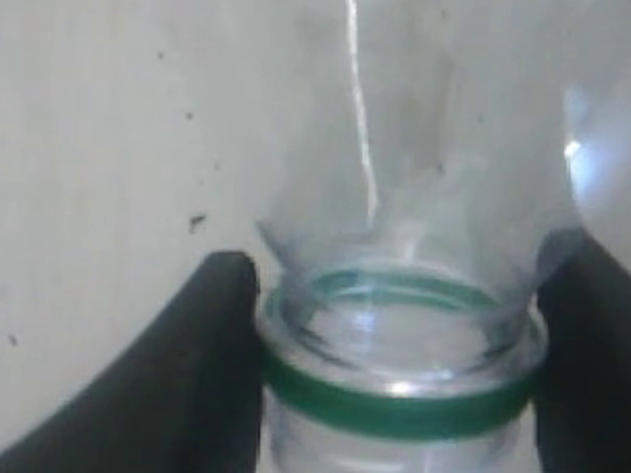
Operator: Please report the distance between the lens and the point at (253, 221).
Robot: 15.1 centimeters
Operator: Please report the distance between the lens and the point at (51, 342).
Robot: 17.1 centimeters
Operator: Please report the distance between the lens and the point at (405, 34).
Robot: 13.3 centimeters
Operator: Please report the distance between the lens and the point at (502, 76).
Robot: 13.1 centimeters
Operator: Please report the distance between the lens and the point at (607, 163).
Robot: 13.1 centimeters
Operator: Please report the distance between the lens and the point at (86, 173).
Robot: 15.9 centimeters
